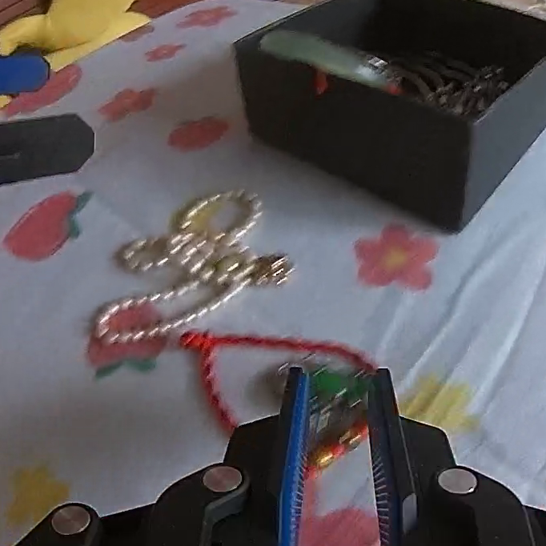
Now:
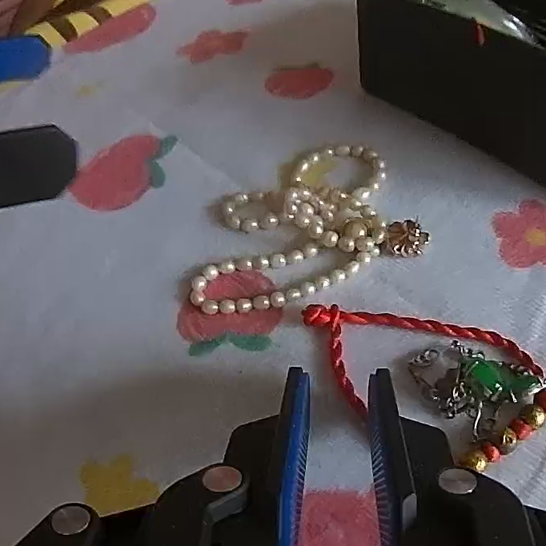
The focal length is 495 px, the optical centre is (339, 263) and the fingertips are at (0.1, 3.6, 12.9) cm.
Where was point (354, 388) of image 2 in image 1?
[220, 403]
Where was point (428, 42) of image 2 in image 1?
[286, 92]
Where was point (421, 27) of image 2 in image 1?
[280, 80]
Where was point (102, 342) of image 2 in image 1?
[27, 373]
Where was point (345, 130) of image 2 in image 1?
[233, 175]
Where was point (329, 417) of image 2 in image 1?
[201, 426]
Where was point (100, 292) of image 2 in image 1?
[26, 331]
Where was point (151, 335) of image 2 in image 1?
[65, 365]
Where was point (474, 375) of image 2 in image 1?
[319, 384]
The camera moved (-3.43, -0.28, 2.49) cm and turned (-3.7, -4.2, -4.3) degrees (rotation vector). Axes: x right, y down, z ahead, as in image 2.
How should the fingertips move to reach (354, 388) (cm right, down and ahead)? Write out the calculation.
Match in image 1: (220, 403)
Lens distortion: too large to triangulate
Estimated depth ≈ 13.6 cm
Right of the camera = (x - centre x) × depth / focal length = (354 - 339) × 13.6 / 495 = 0.4 cm
Down from the camera = (y - centre y) × depth / focal length = (388 - 263) × 13.6 / 495 = 3.4 cm
From the fingertips = (right, down, depth) - fingertips = (0.4, 3.4, 13.6) - (0.1, 3.6, 12.9) = (0.3, -0.2, 0.7) cm
Between the fingers? maybe
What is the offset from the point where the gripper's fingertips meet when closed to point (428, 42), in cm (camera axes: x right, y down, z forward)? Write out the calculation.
Match in image 1: (286, 92)
Lens distortion: too large to triangulate
Estimated depth ≈ 17.6 cm
Right of the camera ≈ 3.5 cm
Down from the camera ≈ -8.6 cm
From the fingertips = (right, down, depth) - fingertips = (3.5, -8.6, 17.6) - (0.1, 3.6, 12.9) = (3.4, -12.2, 4.7) cm
Between the fingers? no
